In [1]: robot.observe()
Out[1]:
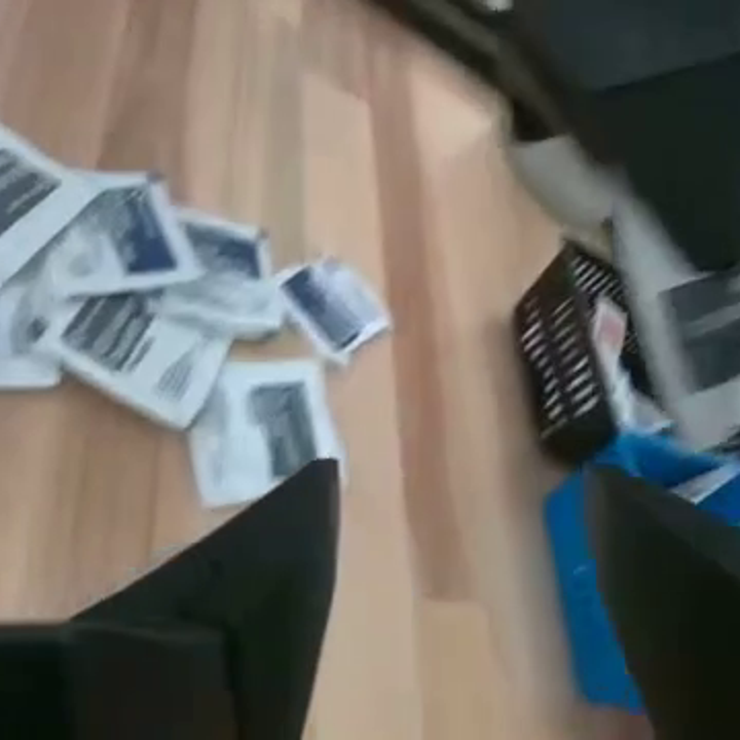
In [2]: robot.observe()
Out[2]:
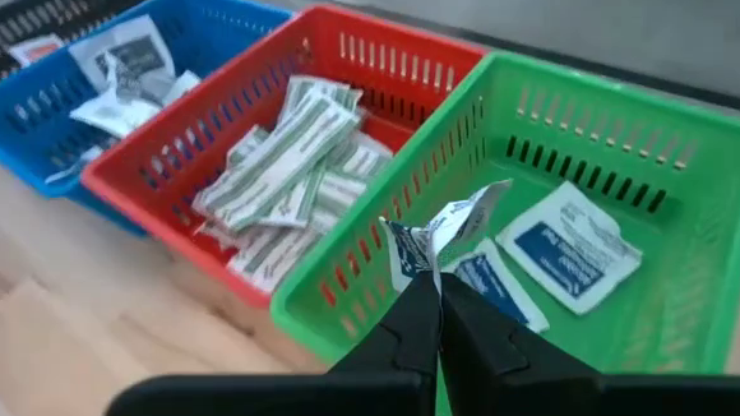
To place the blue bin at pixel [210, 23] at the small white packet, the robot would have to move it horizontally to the right in the image.
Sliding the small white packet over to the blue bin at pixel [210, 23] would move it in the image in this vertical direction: up.
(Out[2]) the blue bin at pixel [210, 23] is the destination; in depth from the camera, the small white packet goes farther
